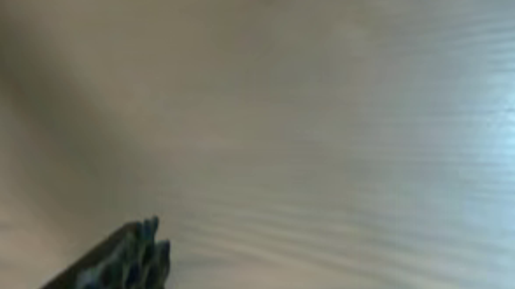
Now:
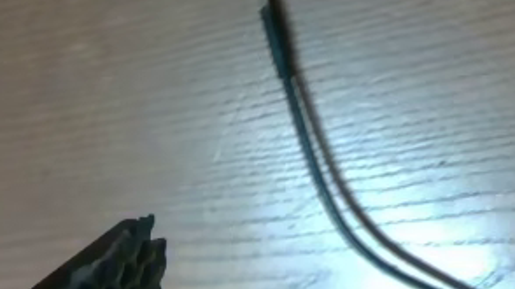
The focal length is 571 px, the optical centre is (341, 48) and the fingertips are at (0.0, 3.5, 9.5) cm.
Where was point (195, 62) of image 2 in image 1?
[465, 54]
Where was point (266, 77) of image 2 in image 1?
out of view
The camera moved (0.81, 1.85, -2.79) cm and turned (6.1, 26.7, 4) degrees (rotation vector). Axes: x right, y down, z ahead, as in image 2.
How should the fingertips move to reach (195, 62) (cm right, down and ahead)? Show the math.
In image 1: (465, 54)
Lens distortion: small
Corrected for the turn = (465, 54) rotated by (-6.1, -26.7, -4) degrees = (196, 117)
Shift in y = 117 - 62 = 55 px
Pixels from centre = 117 - 48 = 69 px
Depth = (focal length · move down - pixels from centre · move ahead) / shift = (571 · 1.85 - 69 · (-2.79)) / 55 = (1056.35 - (-192.51)) / 55 = 1248.86 / 55 = 22.7 cm
Right of the camera = (x - centre x) · depth / focal length = (195 - 341) · 22.7 / 571 = -5.8 cm
Down from the camera = (y - centre y) · depth / focal length = (62 - 48) · 22.7 / 571 = 0.6 cm
From the fingertips = (right, down, depth) - fingertips = (-5.8, 0.6, 22.7) - (0.0, 3.5, 9.5) = (-5.8, -2.9, 13.2) cm
Between the fingers? no
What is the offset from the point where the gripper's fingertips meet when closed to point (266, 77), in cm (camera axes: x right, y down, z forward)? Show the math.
In image 1: out of view, so can't triangulate
Depth by eye ≈ 23.2 cm
Right of the camera = (x - centre x) · depth / focal length = (266 - 341) · 23.2 / 571 = -3.0 cm
Down from the camera = (y - centre y) · depth / focal length = (77 - 48) · 23.2 / 571 = 1.2 cm
From the fingertips = (right, down, depth) - fingertips = (-3.0, 1.2, 23.2) - (0.0, 3.5, 9.5) = (-3.0, -2.3, 13.7) cm
Between the fingers? no
